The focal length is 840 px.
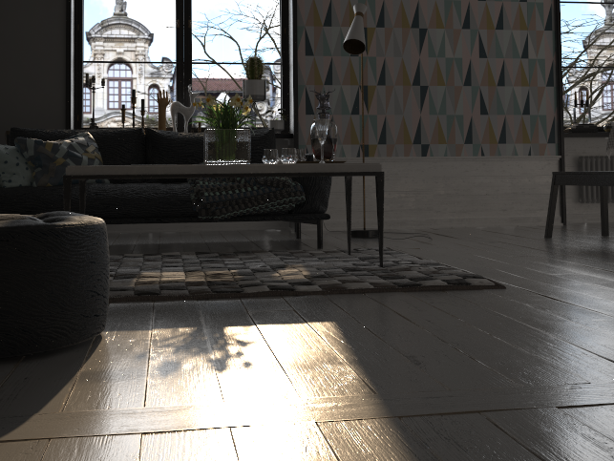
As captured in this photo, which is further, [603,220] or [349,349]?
[603,220]

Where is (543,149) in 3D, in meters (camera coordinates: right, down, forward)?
(2.03, -0.70, 7.22)

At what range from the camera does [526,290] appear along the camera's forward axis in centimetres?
332

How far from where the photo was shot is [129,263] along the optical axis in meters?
4.31

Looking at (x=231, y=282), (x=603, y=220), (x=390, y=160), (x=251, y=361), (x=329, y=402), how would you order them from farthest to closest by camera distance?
(x=390, y=160)
(x=603, y=220)
(x=231, y=282)
(x=251, y=361)
(x=329, y=402)

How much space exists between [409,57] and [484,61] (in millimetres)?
667

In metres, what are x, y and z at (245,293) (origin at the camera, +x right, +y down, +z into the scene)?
(-0.23, 0.23, 3.22)

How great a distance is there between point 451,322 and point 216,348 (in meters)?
0.77

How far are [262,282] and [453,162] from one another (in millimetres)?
3986

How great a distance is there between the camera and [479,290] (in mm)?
3329

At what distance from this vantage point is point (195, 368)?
2.05 m

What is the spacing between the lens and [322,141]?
4230 millimetres

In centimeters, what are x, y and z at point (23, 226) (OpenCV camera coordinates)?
(-71, -1, 214)

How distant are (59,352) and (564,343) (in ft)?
4.37

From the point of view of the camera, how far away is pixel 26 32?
21.2ft

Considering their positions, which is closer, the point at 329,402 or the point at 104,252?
the point at 329,402

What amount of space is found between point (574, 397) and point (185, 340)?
42.9 inches

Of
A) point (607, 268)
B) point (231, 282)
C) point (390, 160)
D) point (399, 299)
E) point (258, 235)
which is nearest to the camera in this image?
point (399, 299)

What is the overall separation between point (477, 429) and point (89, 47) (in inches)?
1457

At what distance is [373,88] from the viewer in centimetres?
694

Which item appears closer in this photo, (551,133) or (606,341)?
(606,341)

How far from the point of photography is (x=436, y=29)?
6998mm

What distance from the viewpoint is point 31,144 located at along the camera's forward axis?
5125 mm
